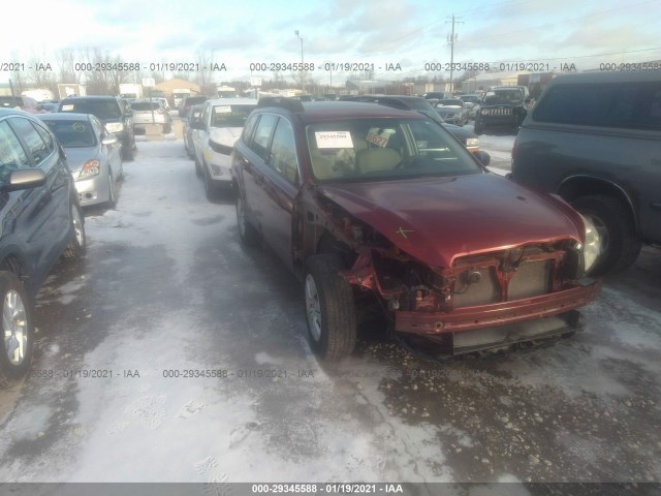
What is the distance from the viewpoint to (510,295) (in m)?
3.14

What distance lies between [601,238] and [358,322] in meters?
2.93

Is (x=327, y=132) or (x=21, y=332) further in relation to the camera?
(x=327, y=132)

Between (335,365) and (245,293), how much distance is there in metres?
1.56

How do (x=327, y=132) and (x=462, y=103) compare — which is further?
(x=462, y=103)

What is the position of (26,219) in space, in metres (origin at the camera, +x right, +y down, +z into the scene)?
(-2.34, -0.22, 3.83)

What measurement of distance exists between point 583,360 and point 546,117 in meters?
3.09

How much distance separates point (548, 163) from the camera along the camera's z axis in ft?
17.8

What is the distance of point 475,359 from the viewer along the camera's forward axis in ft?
10.4

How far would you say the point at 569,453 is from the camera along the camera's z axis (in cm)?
273

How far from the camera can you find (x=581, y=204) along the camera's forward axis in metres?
5.11

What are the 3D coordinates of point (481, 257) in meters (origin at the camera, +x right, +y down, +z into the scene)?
(0.90, 0.06, 2.97)

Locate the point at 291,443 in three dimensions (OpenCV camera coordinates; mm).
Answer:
(-218, 1104, 2811)

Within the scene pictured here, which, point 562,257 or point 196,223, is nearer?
point 562,257

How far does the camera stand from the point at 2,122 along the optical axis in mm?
4199

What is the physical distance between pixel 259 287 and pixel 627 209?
3.63 meters

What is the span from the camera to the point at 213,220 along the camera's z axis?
294 inches

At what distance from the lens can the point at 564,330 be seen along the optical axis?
322 centimetres

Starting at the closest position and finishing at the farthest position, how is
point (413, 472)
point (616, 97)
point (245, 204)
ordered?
1. point (413, 472)
2. point (616, 97)
3. point (245, 204)

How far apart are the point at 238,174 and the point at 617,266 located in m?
4.36

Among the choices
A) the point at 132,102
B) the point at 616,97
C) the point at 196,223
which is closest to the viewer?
the point at 616,97

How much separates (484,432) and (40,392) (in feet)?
9.32

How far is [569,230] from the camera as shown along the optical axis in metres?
3.16
